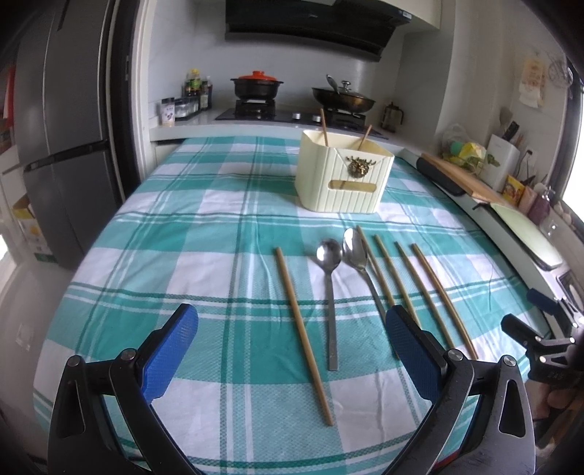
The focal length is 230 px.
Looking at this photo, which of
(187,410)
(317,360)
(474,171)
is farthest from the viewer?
(474,171)

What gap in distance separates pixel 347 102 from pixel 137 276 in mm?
1004

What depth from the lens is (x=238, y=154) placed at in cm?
61.1

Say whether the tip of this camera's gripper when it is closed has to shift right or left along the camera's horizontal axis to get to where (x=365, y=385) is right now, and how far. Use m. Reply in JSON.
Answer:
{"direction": "right", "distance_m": 0.073}

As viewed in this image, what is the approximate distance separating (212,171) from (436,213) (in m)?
0.567

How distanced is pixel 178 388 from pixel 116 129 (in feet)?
2.846

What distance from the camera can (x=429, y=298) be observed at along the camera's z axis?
0.267 m

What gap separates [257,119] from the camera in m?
0.795

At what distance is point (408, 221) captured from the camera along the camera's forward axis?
0.431 meters

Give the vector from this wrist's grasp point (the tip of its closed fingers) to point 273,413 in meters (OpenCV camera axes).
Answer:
(-0.014, 0.112, 0.021)

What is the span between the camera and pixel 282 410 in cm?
15.5

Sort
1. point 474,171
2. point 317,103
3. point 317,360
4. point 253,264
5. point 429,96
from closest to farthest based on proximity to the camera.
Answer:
point 317,360, point 253,264, point 474,171, point 429,96, point 317,103

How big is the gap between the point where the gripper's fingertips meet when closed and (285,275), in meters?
0.149

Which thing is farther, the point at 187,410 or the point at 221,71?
the point at 221,71

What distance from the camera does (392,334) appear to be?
99 mm

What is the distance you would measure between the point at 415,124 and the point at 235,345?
1309mm

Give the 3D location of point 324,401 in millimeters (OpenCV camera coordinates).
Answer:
(30, 140, 162)

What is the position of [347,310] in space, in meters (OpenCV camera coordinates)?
(0.067, 0.079, 0.250)

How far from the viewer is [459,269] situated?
1.082 ft

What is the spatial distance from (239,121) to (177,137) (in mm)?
244

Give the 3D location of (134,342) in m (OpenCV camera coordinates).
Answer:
(-0.161, 0.105, 0.176)

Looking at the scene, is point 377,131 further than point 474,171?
Yes

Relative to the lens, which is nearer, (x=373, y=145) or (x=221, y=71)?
(x=373, y=145)

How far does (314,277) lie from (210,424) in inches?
8.31

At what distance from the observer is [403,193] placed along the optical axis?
0.546m

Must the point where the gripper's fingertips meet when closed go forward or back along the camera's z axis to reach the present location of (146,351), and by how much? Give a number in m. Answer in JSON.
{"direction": "back", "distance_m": 0.064}

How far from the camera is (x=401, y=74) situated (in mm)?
997
